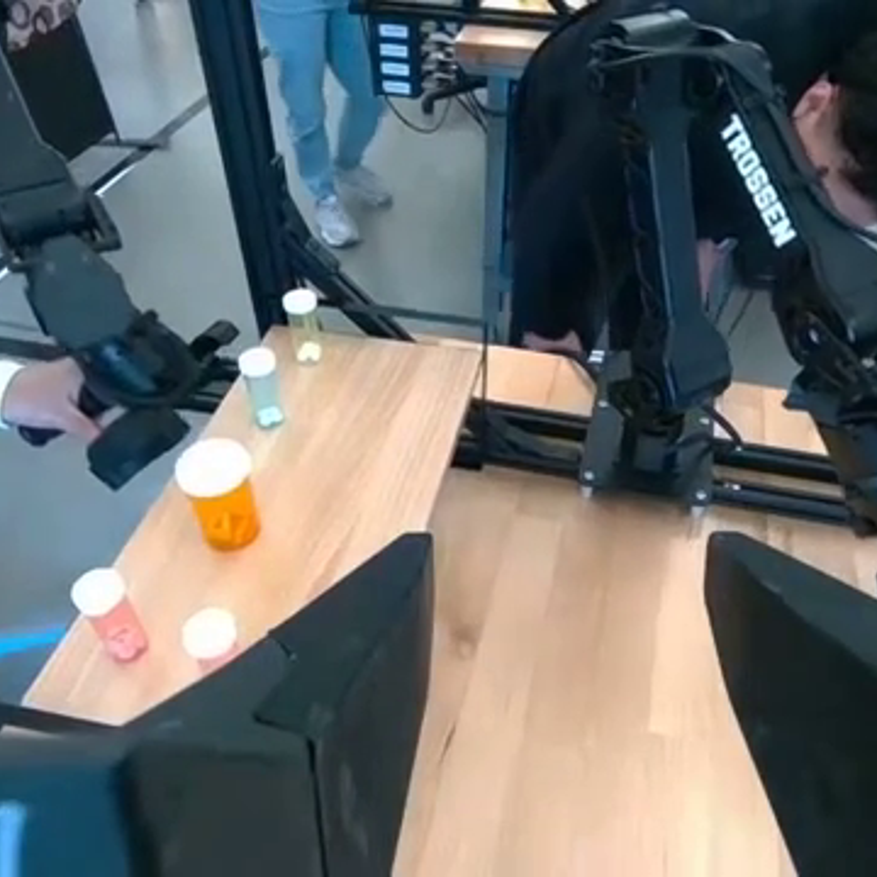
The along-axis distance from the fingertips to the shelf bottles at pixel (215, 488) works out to 0.354 m.
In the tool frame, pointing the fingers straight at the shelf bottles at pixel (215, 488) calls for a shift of 0.182 m to the left and 0.149 m down.
